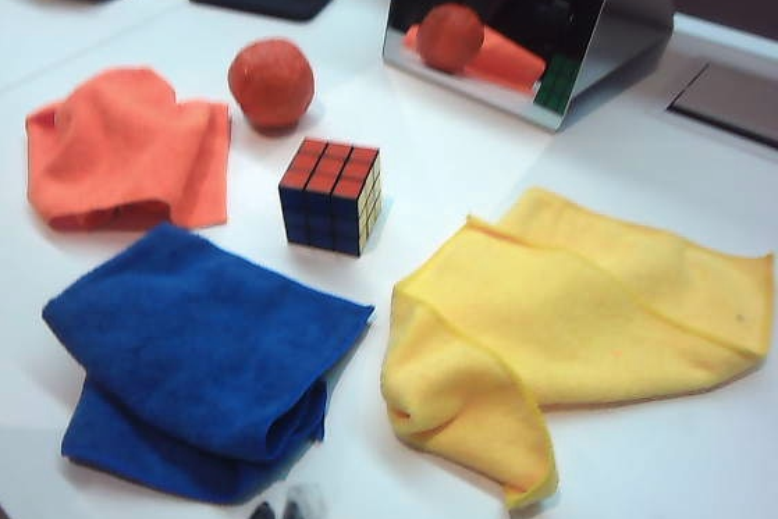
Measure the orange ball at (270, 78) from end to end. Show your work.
Actual span: about 7.3 cm
Opposite edges: (253, 43), (293, 124)
Span in pixels = sqrt((293 - 253)^2 + (124 - 43)^2) = 90 px
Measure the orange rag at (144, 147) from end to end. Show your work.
Actual span: about 17.0 cm
Opposite edges: (28, 149), (229, 147)
Span in pixels = sqrt((229 - 28)^2 + (149 - 147)^2) = 201 px
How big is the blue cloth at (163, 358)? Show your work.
Actual span: about 18.0 cm
Opposite edges: (43, 310), (321, 421)
Span in pixels = sqrt((321 - 43)^2 + (421 - 310)^2) = 299 px
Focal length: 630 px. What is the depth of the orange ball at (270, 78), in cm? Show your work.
Depth = focal length * actual span / span in pixels = 630 * 7.3 / 90 = 51.1 cm
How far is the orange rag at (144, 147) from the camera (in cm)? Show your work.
Depth = focal length * actual span / span in pixels = 630 * 17.0 / 201 = 53.3 cm
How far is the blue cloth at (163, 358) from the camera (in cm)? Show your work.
Depth = focal length * actual span / span in pixels = 630 * 18.0 / 299 = 37.9 cm
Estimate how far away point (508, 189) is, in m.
0.494
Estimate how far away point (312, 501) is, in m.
0.338
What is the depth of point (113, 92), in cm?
51.2
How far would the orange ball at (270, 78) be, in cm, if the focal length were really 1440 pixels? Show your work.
Depth = focal length * actual span / span in pixels = 1440 * 7.3 / 90 = 116.8 cm
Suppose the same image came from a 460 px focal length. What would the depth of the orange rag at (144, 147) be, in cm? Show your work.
Depth = focal length * actual span / span in pixels = 460 * 17.0 / 201 = 38.9 cm
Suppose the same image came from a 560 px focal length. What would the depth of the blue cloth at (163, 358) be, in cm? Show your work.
Depth = focal length * actual span / span in pixels = 560 * 18.0 / 299 = 33.7 cm
